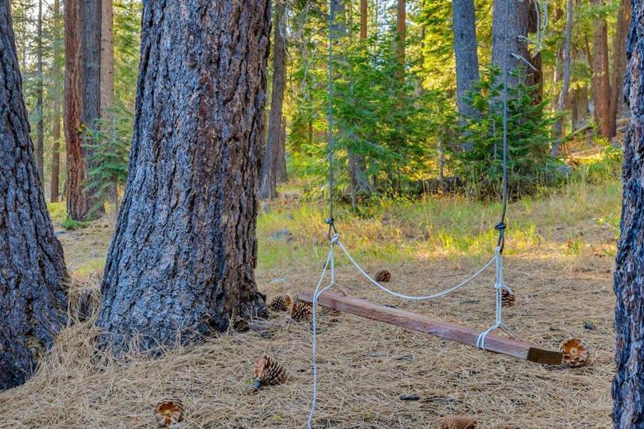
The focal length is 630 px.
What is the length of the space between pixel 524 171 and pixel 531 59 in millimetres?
1697

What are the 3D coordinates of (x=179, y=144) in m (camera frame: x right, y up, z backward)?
(-0.67, 0.33, -2.88)

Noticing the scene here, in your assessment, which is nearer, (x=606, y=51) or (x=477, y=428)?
(x=477, y=428)

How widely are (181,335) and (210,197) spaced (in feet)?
2.19

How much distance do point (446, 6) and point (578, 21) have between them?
2.93 meters

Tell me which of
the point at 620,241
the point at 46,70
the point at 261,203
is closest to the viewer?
the point at 620,241

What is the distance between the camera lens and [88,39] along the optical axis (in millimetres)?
8489

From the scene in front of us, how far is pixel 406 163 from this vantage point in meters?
7.32

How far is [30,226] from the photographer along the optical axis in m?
2.97

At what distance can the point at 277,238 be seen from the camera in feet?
21.5

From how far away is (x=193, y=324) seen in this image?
298 centimetres

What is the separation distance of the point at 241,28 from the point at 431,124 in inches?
188

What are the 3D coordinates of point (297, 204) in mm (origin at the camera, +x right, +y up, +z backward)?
(-368, 146, -8998)

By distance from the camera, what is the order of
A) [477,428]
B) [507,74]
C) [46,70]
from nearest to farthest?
1. [477,428]
2. [507,74]
3. [46,70]

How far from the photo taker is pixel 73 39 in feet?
27.2

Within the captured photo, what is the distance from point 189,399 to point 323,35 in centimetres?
825

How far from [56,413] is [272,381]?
89cm

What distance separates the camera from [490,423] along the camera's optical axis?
2.32 meters

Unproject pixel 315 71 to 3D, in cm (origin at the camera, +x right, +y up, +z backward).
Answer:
(-11, 195, -861)

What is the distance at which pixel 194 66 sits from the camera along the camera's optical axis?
2.85 metres

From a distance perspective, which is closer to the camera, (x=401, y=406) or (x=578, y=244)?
(x=401, y=406)

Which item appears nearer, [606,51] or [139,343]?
[139,343]

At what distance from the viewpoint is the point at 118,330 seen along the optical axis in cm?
294
